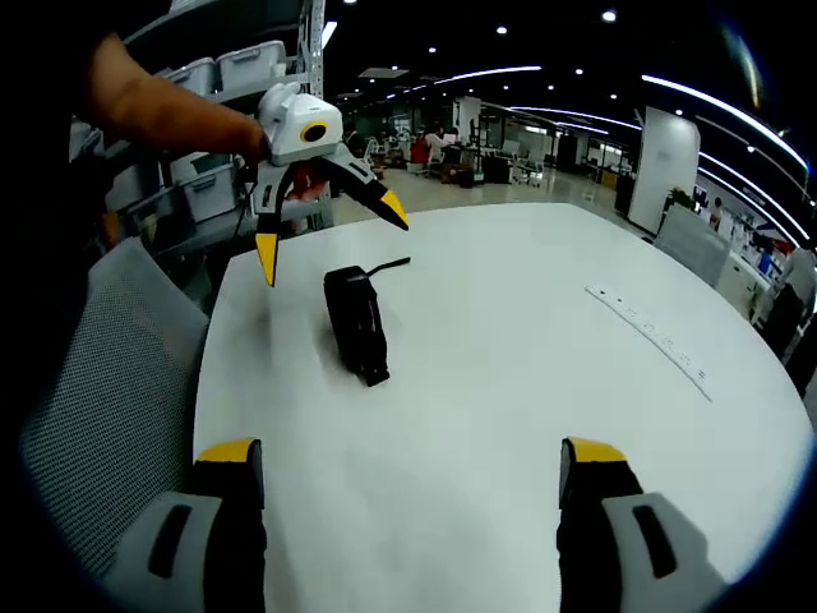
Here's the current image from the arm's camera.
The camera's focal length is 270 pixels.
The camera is 206 mm above the table.
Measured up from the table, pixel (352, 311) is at 66 mm.
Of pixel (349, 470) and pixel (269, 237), pixel (349, 470) is lower.
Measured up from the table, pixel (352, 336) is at 42 mm.
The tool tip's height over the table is 80 mm.
